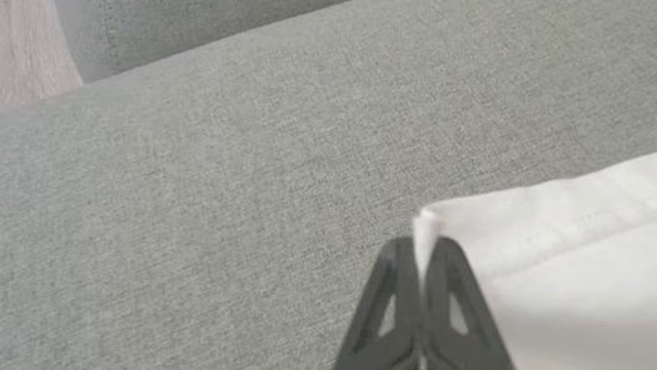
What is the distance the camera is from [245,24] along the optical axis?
0.408 meters

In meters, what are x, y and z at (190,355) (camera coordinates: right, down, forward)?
(-0.040, 0.051, 0.188)

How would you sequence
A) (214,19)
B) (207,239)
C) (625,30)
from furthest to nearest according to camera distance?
(214,19) → (625,30) → (207,239)

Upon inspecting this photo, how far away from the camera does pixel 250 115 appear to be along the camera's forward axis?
24.9cm

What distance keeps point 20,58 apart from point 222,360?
0.852m

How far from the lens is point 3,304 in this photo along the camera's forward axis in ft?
0.712

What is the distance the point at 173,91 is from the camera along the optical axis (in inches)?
10.73

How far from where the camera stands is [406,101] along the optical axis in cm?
23.3

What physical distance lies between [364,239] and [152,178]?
0.289 ft

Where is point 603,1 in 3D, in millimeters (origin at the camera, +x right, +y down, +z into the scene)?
(118, -79, 251)

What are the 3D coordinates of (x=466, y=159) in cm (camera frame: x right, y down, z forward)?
(4.8, -0.9, 20.8)

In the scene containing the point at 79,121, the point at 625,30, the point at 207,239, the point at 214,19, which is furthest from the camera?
the point at 214,19

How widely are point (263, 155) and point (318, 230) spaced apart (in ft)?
0.142

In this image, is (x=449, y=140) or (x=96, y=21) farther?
(x=96, y=21)

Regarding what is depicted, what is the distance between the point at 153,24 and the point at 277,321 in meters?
0.278

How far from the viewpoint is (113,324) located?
7.91 inches

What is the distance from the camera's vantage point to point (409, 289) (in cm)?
9.1

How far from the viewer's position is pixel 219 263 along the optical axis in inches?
8.08

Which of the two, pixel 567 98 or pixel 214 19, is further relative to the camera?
pixel 214 19

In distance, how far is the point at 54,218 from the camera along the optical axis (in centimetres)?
23.7

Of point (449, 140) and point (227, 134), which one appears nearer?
point (449, 140)

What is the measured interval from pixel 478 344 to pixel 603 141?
0.147 metres
